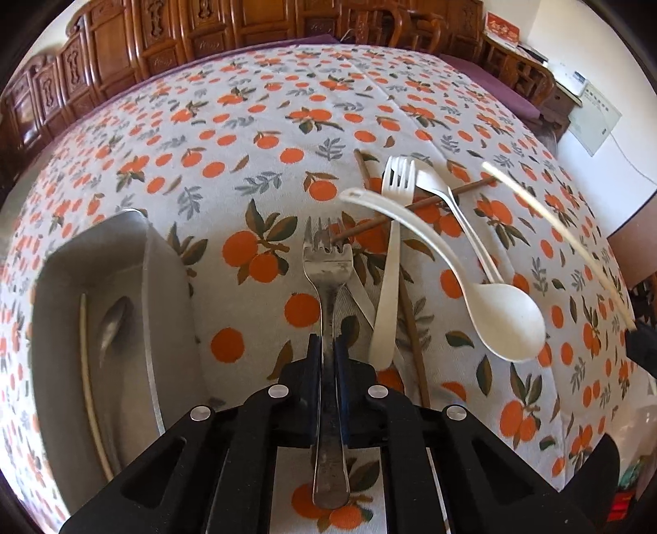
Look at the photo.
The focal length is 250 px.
Of the metal fork seen at column 327, row 287 and the grey bin seen at column 164, row 287, which has the smaller depth? Return JSON. -> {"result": "grey bin"}
Estimate the camera's range to point column 302, row 326. Give it in m. No need to be exact. Return JSON. -> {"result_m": 0.14}
what's the gap in depth from point column 156, row 404 to point column 115, row 302
Give it in m. No need to be exact. Return JSON. -> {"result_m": 0.06}
Depth to point column 176, row 299, please. Give it in m. No need to be exact. Return JSON. -> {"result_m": 0.12}
Judging by depth only, is point column 329, row 113 nearer to the viewer than point column 311, row 481? Return JSON. -> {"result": false}
Work out how far point column 293, row 99 is from the camera's viewpoint. Give it in m. No need to be exact. Return JSON. -> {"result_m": 0.24}
Give the 3D distance separating point column 156, row 404 and point column 311, row 481. Give it in m. No need to be exact. Return JSON. -> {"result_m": 0.09}
